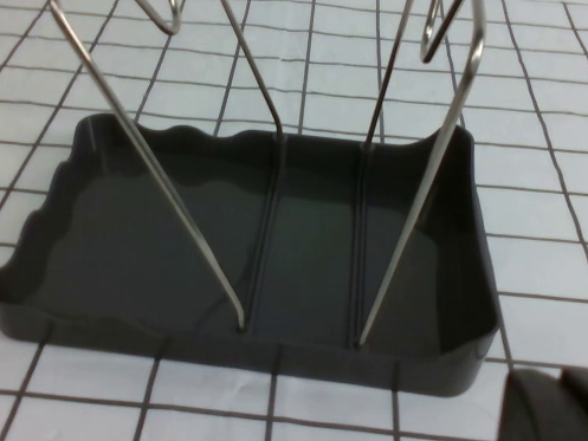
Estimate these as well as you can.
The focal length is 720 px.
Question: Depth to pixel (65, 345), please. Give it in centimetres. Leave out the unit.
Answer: 30.0

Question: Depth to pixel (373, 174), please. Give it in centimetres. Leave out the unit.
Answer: 38.6

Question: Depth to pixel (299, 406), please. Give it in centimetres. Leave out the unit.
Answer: 29.1

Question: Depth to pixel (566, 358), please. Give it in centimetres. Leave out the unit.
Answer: 32.3

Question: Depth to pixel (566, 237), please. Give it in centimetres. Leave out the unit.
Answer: 38.2

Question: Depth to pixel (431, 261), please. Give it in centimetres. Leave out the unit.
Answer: 35.4

